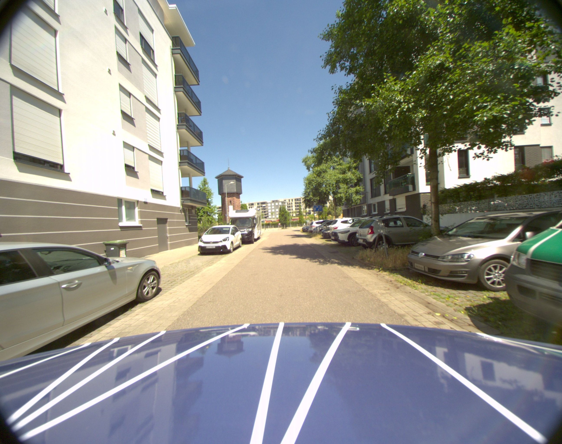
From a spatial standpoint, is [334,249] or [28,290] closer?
[28,290]

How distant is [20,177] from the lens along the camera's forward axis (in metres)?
5.81

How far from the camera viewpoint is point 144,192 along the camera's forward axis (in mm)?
11017

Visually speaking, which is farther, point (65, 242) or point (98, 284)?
point (65, 242)

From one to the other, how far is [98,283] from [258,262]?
565 cm

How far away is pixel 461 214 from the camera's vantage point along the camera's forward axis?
1167 centimetres

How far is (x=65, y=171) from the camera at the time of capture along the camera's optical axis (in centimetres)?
705

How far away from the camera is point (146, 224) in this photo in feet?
36.3

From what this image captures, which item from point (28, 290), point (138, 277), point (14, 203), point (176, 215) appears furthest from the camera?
point (176, 215)

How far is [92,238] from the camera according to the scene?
7863 mm

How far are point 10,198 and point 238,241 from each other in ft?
28.5

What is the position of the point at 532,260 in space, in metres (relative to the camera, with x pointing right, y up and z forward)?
(3.06, -0.45, 2.41)

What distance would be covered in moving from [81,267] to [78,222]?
20.9 feet

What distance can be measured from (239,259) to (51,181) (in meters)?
7.06

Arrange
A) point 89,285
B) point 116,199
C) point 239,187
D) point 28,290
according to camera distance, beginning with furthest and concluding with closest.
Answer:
point 239,187 → point 116,199 → point 89,285 → point 28,290

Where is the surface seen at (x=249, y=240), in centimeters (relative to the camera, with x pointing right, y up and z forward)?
(-242, -125, 1479)

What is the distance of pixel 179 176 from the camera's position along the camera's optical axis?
14834mm

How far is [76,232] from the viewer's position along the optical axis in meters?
7.25

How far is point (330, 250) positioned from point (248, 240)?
21.0ft

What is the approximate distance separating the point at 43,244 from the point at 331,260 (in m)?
9.90

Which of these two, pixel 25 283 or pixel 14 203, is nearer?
pixel 25 283

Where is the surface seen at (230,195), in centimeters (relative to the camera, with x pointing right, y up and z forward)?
(-1506, 853, 5792)

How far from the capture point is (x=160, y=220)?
40.8 feet
